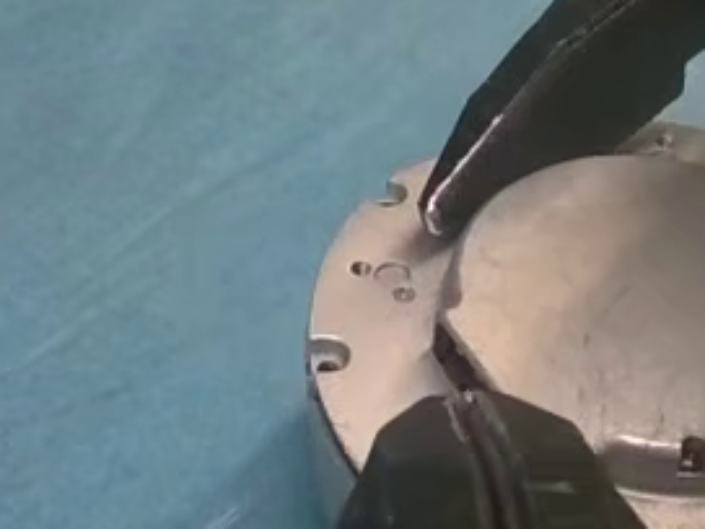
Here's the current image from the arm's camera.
From this vantage point, how far off is the spot at (260, 29)? Roughly is fine.
29 cm.
What is the distance between the camera and the spot at (143, 133)? Roughly is fine.
25 cm.
What's the depth of the spot at (488, 190) in this frame? Roughly is fine.
16 cm.
What depth would a depth sensor at the camera report for the spot at (63, 283)? Roughly is fine.
21 cm.
Distance of the spot at (63, 283) relative to the spot at (379, 509)? Roughly is fine.
15 cm.
